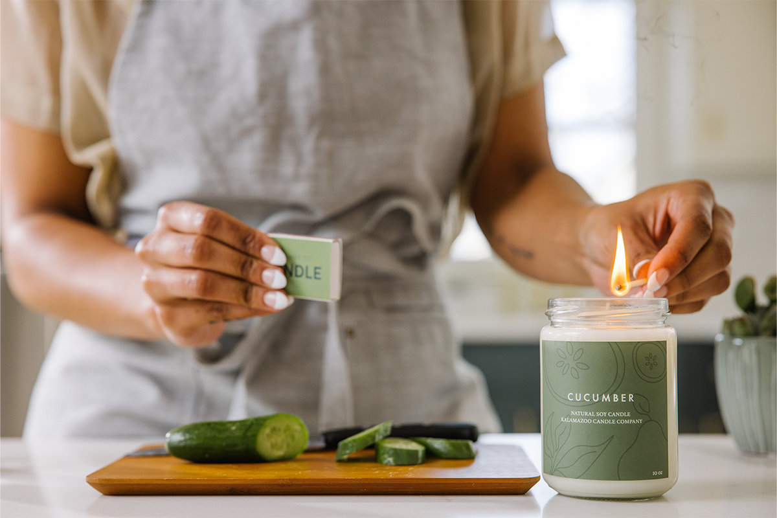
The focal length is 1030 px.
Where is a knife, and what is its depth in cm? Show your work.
Location: (349, 432)
Opposite edges: (128, 454), (476, 428)
Apparent size = √((476 − 128)² + (454 − 428)²) = 349 px
Physical size ≈ 26.6 cm
Depth = focal length × physical size ÷ apparent size = 1030 × 26.6 ÷ 349 = 78.5 cm
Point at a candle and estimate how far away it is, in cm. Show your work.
Location: (610, 395)
Opposite edges: (610, 498), (619, 230)
Apparent size = √((619 − 610)² + (498 − 230)²) = 268 px
Physical size ≈ 16.7 cm
Depth = focal length × physical size ÷ apparent size = 1030 × 16.7 ÷ 268 = 64.2 cm
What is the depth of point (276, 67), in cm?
92.3
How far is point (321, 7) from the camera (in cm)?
92.7
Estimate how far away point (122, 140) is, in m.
0.941
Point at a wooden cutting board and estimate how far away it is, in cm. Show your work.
Location: (322, 475)
Opposite edges: (86, 478), (537, 472)
Apparent size = √((537 − 86)² + (478 − 472)²) = 451 px
Physical size ≈ 29.9 cm
Depth = focal length × physical size ÷ apparent size = 1030 × 29.9 ÷ 451 = 68.3 cm
